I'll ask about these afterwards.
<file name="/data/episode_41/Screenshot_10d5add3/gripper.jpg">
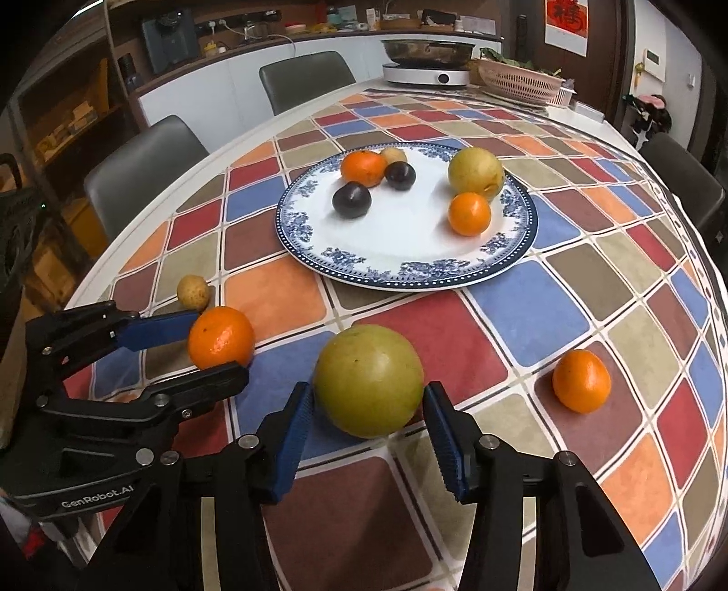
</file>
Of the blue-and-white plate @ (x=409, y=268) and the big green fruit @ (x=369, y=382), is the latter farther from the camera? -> No.
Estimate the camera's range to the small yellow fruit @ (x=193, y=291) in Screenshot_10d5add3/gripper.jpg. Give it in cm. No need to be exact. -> 17 cm.
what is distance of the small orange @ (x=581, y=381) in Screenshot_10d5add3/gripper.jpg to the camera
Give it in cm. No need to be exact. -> 10 cm.
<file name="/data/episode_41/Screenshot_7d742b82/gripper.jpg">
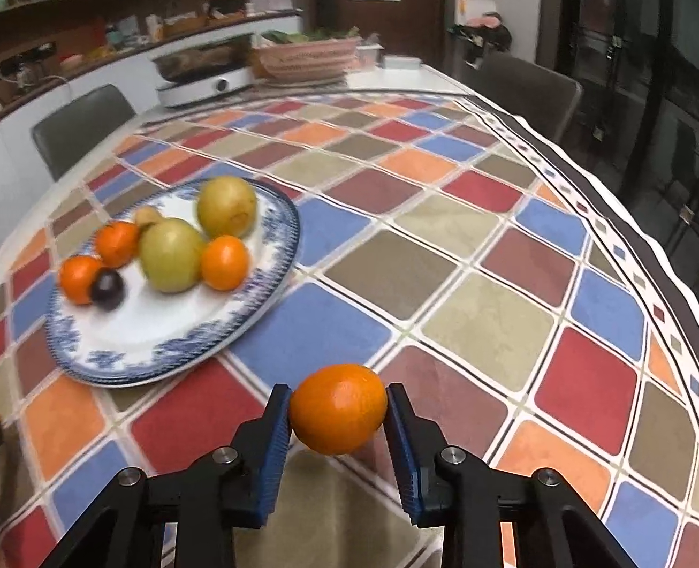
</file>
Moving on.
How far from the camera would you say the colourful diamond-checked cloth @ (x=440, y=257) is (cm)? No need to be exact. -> 22 cm.
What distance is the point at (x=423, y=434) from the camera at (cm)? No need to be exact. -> 8 cm.
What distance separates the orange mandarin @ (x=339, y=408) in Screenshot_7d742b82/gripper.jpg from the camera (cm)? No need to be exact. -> 9 cm.
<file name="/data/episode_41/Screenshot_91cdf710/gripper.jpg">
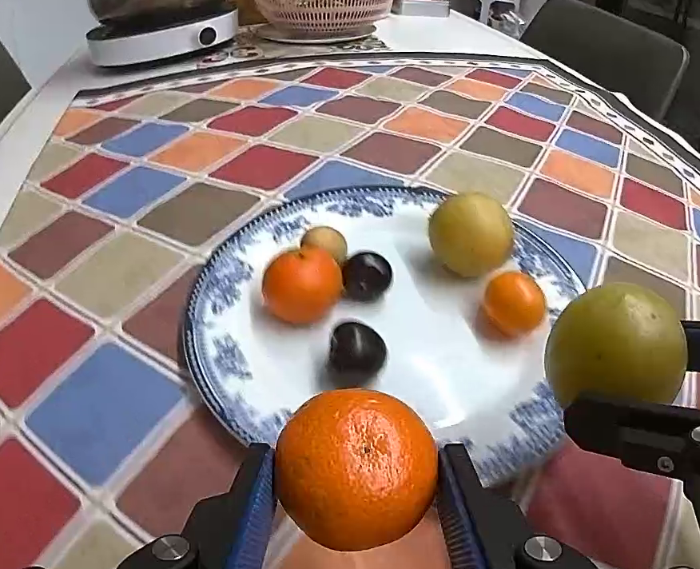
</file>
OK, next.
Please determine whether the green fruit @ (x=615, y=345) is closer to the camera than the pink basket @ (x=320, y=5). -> Yes.
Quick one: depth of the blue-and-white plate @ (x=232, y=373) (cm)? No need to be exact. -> 22 cm.
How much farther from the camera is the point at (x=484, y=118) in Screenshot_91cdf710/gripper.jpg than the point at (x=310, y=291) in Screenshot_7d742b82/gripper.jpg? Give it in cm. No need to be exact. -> 28 cm.
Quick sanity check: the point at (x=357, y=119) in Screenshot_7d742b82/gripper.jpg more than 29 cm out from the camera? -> Yes.
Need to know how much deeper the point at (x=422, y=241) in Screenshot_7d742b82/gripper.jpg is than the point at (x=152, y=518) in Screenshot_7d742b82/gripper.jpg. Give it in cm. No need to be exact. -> 18 cm.
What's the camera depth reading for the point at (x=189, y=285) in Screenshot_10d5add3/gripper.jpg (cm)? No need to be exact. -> 17 cm.
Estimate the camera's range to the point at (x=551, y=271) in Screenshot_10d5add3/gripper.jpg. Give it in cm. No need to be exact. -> 17 cm.
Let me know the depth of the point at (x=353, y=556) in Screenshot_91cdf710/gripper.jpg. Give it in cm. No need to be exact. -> 16 cm.
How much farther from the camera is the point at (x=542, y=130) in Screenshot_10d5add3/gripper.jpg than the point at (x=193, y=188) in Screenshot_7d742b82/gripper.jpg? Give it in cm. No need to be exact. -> 7 cm.
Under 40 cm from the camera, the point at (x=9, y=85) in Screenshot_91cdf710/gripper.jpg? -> No.
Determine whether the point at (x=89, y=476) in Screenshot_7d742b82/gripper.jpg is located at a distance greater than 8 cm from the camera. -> Yes.
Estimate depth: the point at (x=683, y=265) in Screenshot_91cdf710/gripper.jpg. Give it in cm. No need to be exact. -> 31 cm.
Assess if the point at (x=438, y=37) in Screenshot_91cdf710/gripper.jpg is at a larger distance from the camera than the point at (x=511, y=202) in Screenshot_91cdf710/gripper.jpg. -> Yes.
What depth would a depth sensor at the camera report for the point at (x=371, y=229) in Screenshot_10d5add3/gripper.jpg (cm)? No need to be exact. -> 20 cm.
